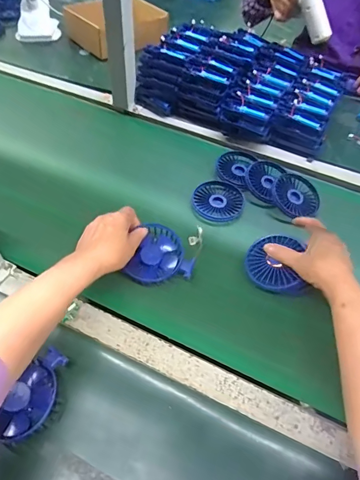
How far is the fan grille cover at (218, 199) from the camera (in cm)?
62.1
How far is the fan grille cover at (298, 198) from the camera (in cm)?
62.1
